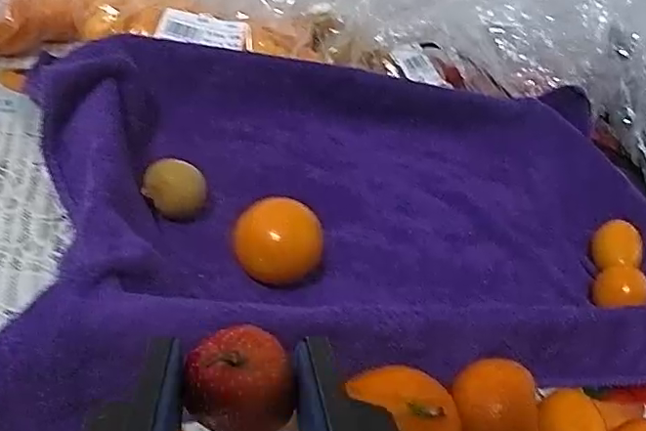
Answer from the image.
In the camera image, which way should you not move to go from the orange seen at x=422, y=408 toward the yellow-green fruit seen at x=178, y=191, left or right?
=> right
Plotting raw top-origin pixel (x, y) centers on a standard y-up chart, which point sits nearer the chart's bottom, the orange seen at x=422, y=408 or the yellow-green fruit seen at x=178, y=191?
=> the yellow-green fruit
Were the two exactly the same model, which would appear tinier in this gripper's view, the yellow-green fruit seen at x=178, y=191 or the orange seen at x=422, y=408?
=> the yellow-green fruit
If this photo were rotated a quarter turn clockwise, which part would the yellow-green fruit seen at x=178, y=191 end up in, top or bottom?
=> top
